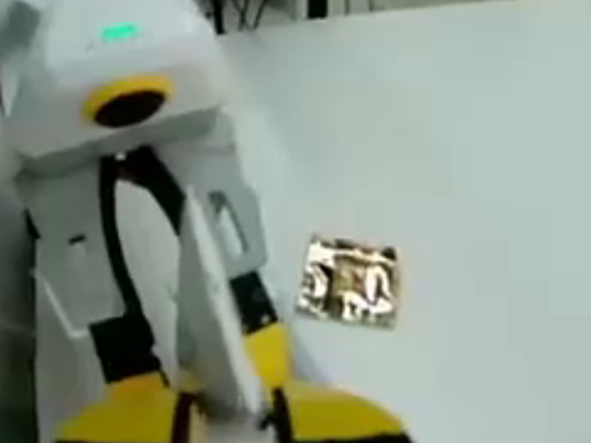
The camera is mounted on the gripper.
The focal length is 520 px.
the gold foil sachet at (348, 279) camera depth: 32.0 cm
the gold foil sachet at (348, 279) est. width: 6.2 cm
